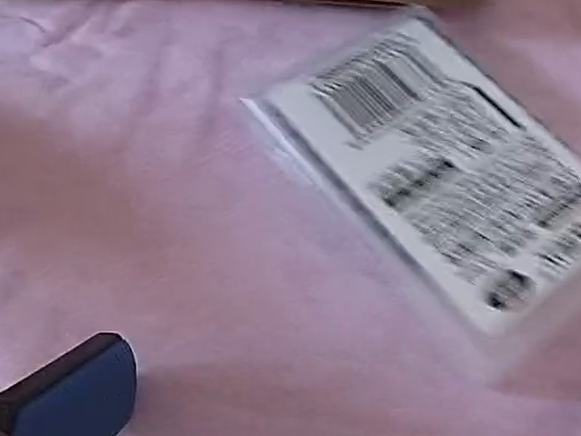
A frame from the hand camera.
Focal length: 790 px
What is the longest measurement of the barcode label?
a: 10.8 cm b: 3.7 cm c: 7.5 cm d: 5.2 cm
c: 7.5 cm
